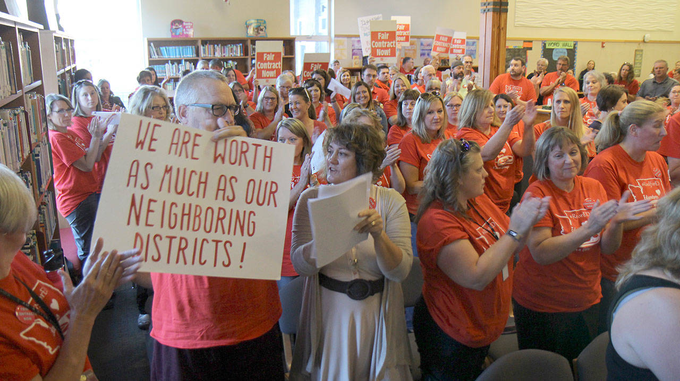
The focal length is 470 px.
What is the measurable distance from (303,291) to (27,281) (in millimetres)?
1076

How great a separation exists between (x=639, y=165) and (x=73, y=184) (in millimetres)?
3558

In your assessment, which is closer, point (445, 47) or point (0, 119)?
point (0, 119)

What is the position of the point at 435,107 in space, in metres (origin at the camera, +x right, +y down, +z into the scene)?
(0.70, -0.61, 3.44)

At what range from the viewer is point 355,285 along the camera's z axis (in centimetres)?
165

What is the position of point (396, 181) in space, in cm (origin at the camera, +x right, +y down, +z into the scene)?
(39, -6, 326)

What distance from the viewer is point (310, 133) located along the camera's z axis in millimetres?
4023

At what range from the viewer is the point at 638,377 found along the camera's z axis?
117 cm

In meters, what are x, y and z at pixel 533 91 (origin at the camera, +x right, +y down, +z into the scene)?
(2.74, -1.41, 6.67)

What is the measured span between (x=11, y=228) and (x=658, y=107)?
2.96m

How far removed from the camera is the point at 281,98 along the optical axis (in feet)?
16.9

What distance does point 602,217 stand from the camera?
5.90ft

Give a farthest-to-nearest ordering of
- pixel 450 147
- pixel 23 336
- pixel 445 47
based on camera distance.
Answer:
pixel 445 47 → pixel 450 147 → pixel 23 336

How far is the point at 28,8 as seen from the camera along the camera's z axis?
4.92 metres

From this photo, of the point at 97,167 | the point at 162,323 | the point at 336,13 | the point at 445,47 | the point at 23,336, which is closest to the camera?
the point at 23,336

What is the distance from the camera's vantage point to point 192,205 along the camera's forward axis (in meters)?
1.25

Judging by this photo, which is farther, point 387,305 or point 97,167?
point 97,167

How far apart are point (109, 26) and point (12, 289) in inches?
441

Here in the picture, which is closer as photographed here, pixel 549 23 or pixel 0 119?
pixel 0 119

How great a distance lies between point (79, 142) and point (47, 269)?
4.73ft

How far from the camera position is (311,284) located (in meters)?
1.74

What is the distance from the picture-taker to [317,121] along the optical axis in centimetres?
414

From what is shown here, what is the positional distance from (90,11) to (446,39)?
769cm
